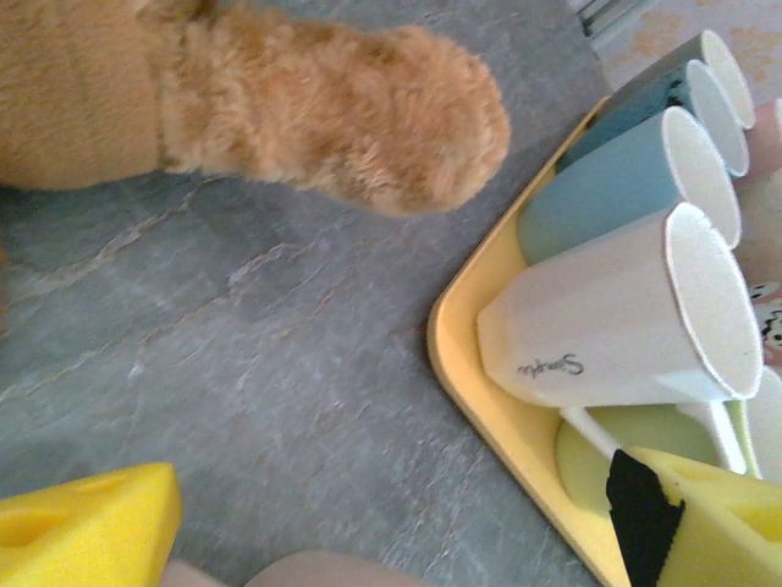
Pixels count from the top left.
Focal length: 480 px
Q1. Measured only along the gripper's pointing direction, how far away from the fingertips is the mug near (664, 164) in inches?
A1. 6.8

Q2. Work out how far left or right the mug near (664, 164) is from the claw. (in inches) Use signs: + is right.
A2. 5.3

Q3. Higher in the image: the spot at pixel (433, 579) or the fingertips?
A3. the fingertips

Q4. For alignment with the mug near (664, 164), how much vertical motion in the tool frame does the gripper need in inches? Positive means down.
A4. -1.1

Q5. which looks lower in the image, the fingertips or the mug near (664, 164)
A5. the fingertips

